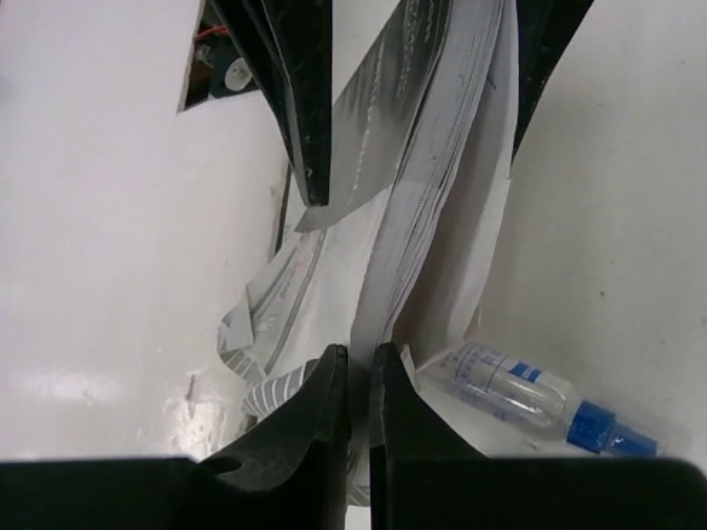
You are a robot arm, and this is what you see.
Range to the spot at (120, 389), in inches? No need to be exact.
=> 18 inches
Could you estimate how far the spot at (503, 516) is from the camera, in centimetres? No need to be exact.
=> 3 centimetres
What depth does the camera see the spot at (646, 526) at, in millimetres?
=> 30 millimetres
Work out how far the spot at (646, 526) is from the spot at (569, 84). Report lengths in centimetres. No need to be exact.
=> 34 centimetres
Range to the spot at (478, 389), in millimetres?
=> 280 millimetres
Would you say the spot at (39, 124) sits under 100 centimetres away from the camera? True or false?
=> True
